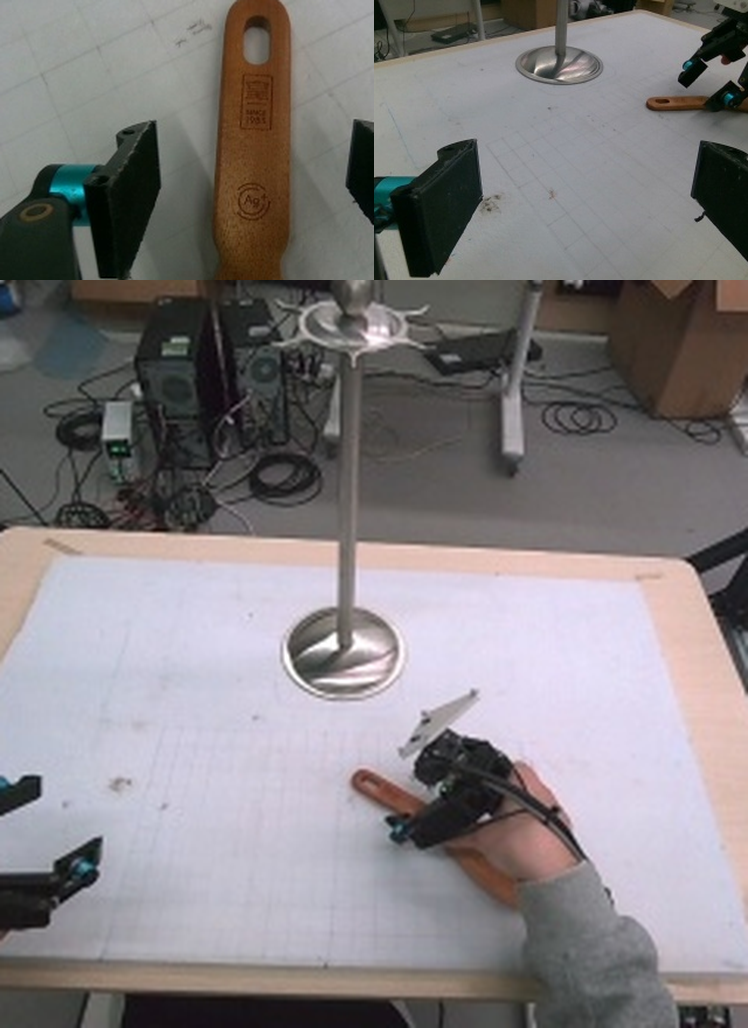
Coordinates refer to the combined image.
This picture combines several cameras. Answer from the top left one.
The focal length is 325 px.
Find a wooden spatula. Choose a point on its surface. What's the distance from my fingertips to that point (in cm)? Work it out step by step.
Where the fingertips would meet: at (245, 149), depth ≈ 11.2 cm
Wooden spatula: at (252, 169), depth ≈ 10.6 cm
Ahead = object depth - fingertip depth = 10.6 - 11.2 = -0.6 cm
Right of the fingertips ≈ 0.2 cm
Down from the fingertips ≈ 0.6 cm
Total distance = sqrt(ahead^2 + right^2 + down^2) = sqrt((-0.6)^2 + 0.2^2 + 0.6^2) = 0.9 cm
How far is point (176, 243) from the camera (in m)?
0.11
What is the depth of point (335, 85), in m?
0.12
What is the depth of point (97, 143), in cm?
11.9
